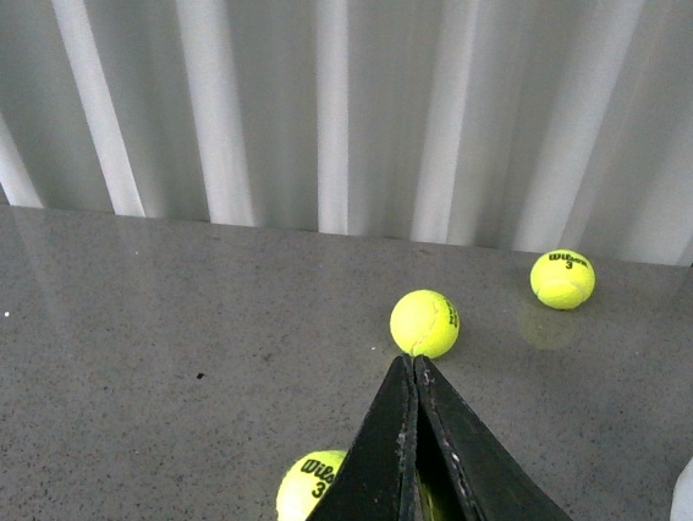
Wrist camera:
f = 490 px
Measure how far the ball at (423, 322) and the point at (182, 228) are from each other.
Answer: Looks like 387 mm.
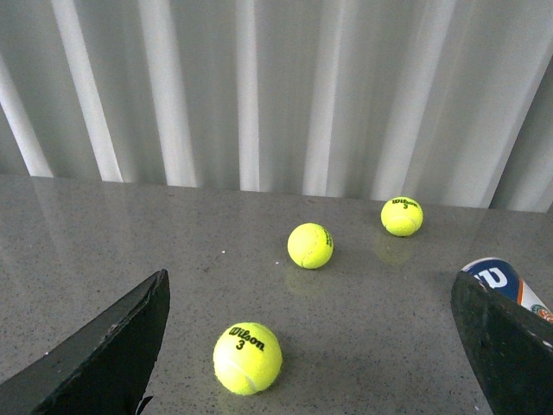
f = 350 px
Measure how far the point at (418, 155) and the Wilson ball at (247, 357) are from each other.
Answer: Looks like 514 mm.
